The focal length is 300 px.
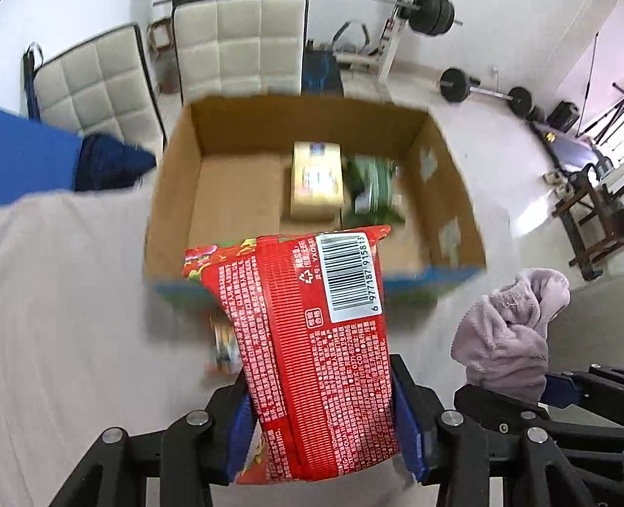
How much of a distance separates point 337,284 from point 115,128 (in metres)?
1.019

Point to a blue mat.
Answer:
[9, 160]

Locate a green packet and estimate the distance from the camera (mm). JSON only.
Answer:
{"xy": [371, 185], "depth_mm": 368}

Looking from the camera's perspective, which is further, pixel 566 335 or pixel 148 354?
pixel 566 335

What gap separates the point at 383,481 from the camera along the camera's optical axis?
264 millimetres

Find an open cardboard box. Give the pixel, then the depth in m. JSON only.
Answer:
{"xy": [174, 194], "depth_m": 0.330}

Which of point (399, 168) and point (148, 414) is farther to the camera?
point (399, 168)

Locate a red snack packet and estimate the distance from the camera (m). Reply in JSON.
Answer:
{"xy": [315, 350], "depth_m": 0.090}

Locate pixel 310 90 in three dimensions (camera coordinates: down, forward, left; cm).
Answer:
(-83.6, 136.9, 1.4)

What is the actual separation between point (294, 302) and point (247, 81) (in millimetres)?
973

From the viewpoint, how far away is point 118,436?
58 mm

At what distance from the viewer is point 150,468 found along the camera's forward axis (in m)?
0.056

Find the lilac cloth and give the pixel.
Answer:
(509, 331)

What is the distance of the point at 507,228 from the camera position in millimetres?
452

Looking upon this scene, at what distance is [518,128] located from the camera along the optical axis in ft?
6.312

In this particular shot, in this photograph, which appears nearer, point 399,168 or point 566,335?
point 399,168

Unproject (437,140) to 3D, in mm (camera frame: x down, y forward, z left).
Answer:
(-152, 349, -162)

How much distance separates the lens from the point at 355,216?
0.378 m

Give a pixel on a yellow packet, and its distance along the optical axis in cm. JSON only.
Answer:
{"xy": [317, 179], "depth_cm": 37.0}

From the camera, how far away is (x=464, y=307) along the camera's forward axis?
14.70 inches

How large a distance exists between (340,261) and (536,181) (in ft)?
7.469

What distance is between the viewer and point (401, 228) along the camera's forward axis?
1.320ft

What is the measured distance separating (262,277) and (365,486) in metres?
0.316
